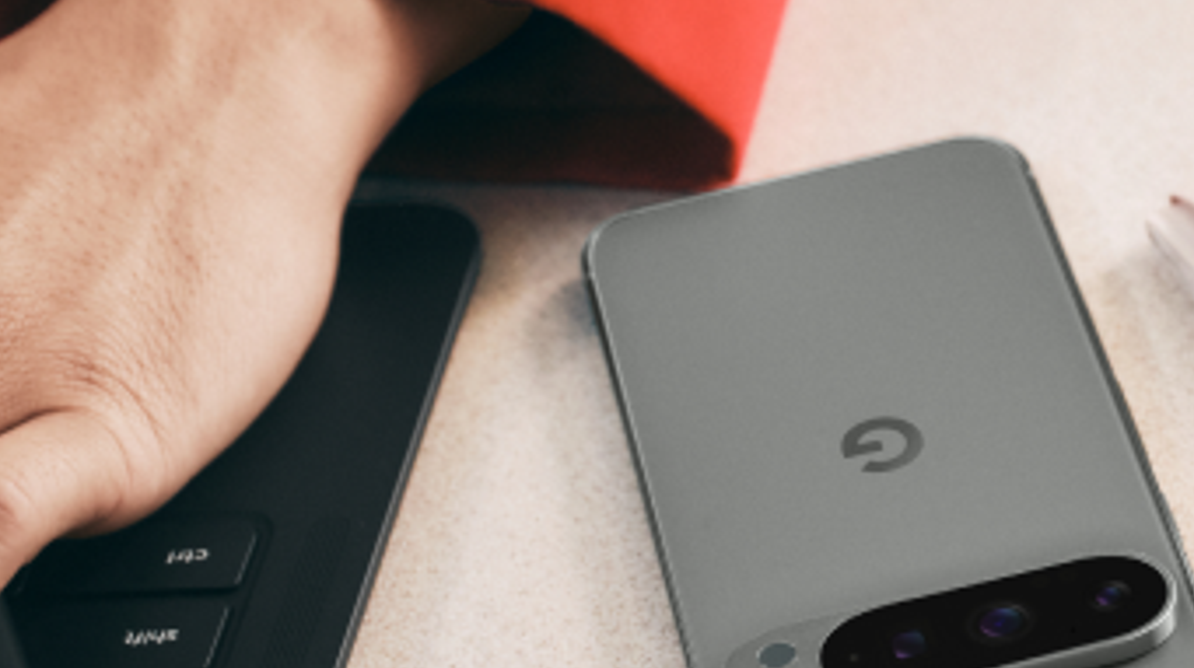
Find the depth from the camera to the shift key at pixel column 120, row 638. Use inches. 22.6 in.
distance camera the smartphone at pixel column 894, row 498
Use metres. 0.575 m.
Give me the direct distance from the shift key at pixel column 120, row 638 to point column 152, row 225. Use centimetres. 8.9 cm.
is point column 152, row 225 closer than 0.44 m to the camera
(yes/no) No.
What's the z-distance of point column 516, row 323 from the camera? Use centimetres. 65.7 cm.
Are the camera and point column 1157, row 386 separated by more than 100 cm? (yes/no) No.
